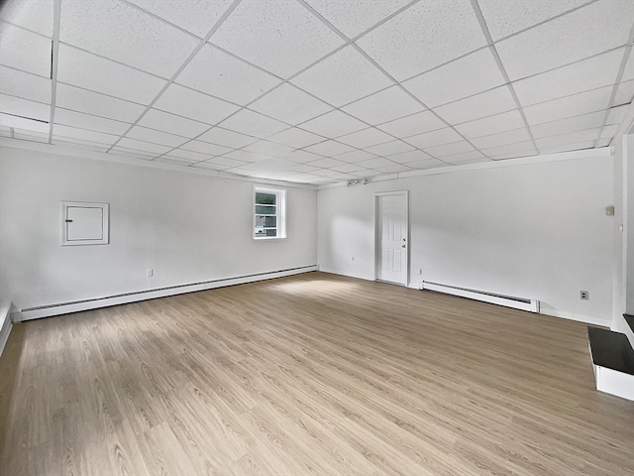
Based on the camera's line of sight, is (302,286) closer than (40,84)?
No

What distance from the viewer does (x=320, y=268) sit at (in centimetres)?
785

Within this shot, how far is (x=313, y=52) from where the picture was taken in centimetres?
177

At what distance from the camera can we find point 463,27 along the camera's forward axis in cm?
154

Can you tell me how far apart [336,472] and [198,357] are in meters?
1.86

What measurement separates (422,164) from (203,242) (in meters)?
4.66

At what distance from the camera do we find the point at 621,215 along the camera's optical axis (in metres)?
2.99

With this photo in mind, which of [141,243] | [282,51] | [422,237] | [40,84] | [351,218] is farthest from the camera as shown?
[351,218]

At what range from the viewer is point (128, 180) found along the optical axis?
4.57 meters

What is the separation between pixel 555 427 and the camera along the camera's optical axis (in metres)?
1.78

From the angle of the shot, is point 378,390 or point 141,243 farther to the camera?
point 141,243

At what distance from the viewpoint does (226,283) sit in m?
5.90

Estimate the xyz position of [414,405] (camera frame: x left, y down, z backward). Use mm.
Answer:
(-751, 1284, -2020)

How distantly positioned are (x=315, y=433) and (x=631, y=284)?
351 centimetres

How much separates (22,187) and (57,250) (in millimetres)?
964

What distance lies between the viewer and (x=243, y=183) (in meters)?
6.17

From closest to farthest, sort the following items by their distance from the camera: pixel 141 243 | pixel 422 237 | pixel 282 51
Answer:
pixel 282 51, pixel 141 243, pixel 422 237

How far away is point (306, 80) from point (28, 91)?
2459 mm

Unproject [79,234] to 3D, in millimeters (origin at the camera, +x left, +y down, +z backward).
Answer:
(3736, -55, -4133)

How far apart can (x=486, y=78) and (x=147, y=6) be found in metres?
2.35

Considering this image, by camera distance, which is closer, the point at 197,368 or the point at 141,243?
the point at 197,368

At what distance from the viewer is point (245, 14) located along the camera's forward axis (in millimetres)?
1449

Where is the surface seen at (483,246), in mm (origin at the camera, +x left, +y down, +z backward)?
(-3031, 153, -4766)
